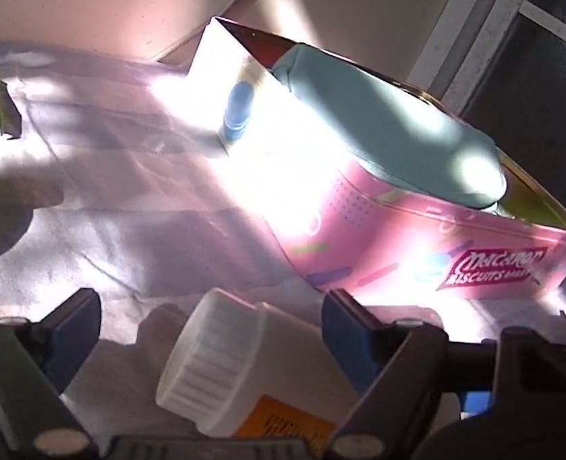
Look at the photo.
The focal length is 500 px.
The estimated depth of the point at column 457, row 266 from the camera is 32cm.
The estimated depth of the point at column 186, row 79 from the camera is 48cm.
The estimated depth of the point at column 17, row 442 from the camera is 6cm.
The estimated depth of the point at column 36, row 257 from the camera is 20cm.
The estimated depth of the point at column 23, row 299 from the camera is 18cm.
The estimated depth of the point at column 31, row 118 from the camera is 29cm.
